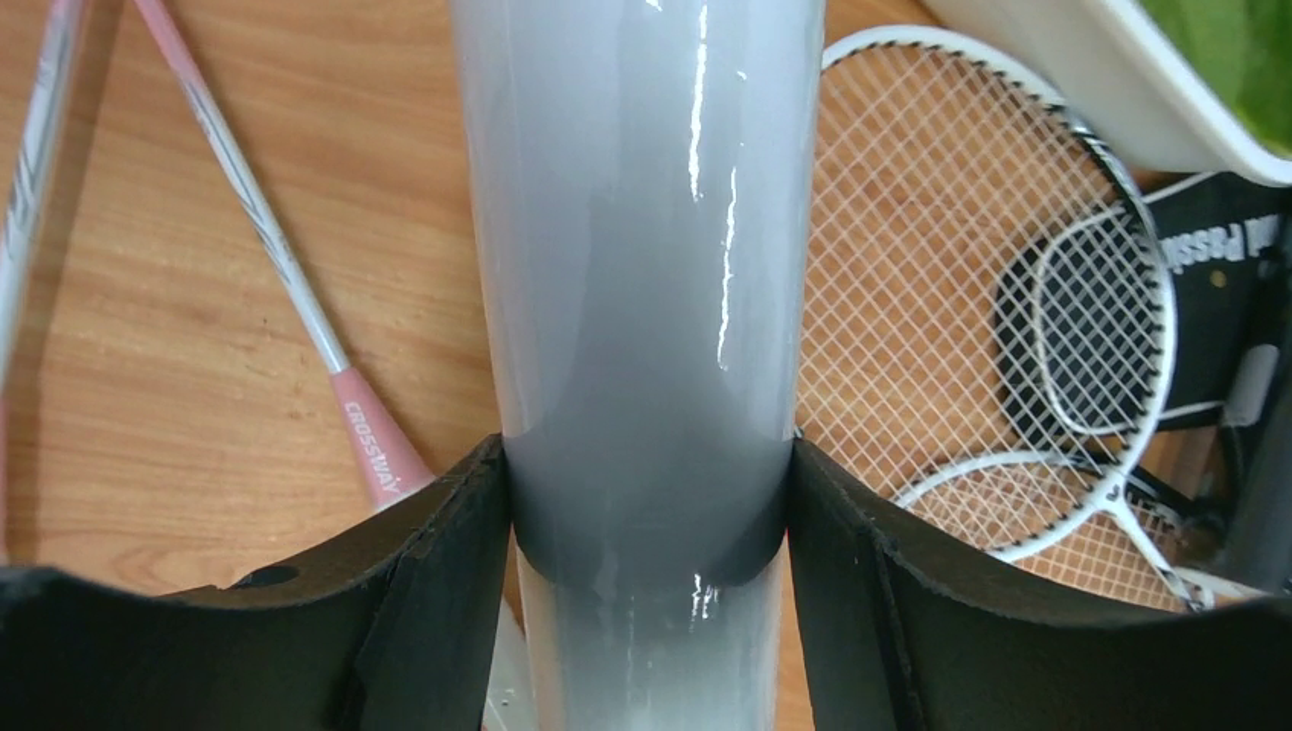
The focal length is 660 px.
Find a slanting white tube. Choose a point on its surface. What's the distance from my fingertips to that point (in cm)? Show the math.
Where the fingertips would meet: pixel (652, 449), depth ≈ 14.9 cm
Slanting white tube: pixel (639, 99), depth ≈ 9.0 cm
Forward = object depth - fingertip depth = 9.0 - 14.9 = -5.9 cm
Right of the fingertips ≈ -0.1 cm
Down from the fingertips ≈ -5.5 cm
Distance = √(forward² + right² + down²) = √((-5.9)² + (-0.1)² + (-5.5)²) = 8.1 cm
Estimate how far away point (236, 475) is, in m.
0.215
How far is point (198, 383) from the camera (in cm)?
21.0
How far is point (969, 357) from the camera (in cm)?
30.8
